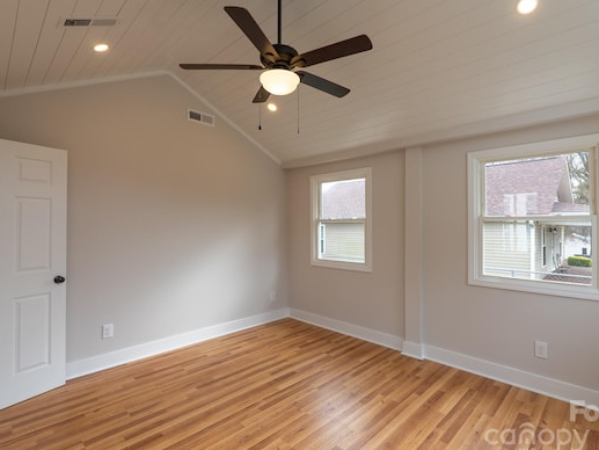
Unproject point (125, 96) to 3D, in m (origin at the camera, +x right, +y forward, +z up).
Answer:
(-1.84, 3.54, 1.36)

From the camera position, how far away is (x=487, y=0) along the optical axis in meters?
1.92

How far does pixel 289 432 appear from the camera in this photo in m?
2.33

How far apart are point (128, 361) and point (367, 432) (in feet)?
8.63

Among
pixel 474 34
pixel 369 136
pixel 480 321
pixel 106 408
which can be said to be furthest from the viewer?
pixel 369 136

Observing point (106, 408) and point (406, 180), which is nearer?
point (106, 408)

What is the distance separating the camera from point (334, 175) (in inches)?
180

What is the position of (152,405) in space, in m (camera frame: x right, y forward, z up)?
(-1.19, 2.73, -1.47)

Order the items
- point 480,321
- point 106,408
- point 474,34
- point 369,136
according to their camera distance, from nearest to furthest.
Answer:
point 474,34
point 106,408
point 480,321
point 369,136

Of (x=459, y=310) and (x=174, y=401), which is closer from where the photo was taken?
(x=174, y=401)

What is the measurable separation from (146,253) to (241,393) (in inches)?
73.5

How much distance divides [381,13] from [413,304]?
2876mm

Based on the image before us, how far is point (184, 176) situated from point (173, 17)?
1.85 metres

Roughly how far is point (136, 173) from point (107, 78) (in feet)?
3.20

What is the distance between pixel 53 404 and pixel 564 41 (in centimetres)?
469

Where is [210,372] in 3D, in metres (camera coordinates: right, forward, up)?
(-0.88, 3.29, -1.47)

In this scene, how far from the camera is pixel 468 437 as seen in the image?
7.22ft

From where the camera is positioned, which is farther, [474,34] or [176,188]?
[176,188]

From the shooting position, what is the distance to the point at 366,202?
4172 mm

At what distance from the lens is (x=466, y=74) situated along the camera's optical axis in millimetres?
2545

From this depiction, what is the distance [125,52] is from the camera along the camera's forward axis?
2922 mm

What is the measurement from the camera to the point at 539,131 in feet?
9.11

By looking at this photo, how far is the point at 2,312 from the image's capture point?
2708 mm
